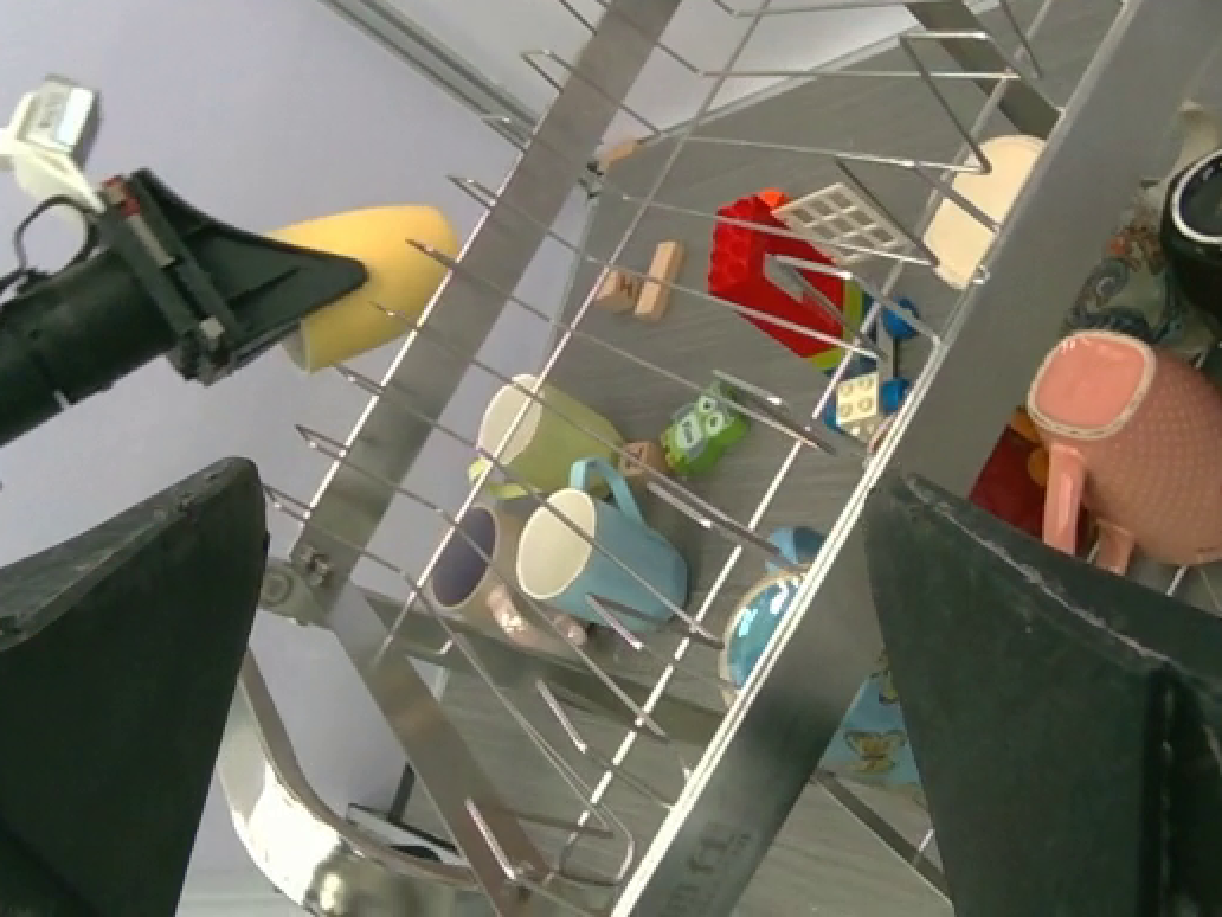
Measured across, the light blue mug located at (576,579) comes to 9 cm.
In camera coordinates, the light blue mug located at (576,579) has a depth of 69 cm.
